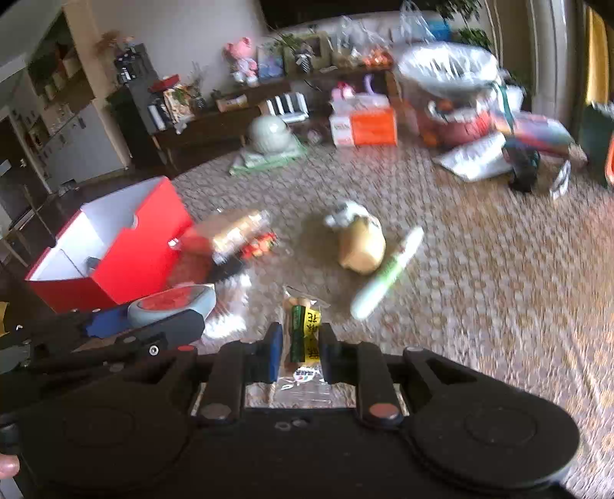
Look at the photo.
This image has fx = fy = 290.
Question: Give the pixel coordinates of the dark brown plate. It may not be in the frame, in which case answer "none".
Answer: none

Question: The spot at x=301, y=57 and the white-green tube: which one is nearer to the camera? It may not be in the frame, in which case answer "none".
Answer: Going with the white-green tube.

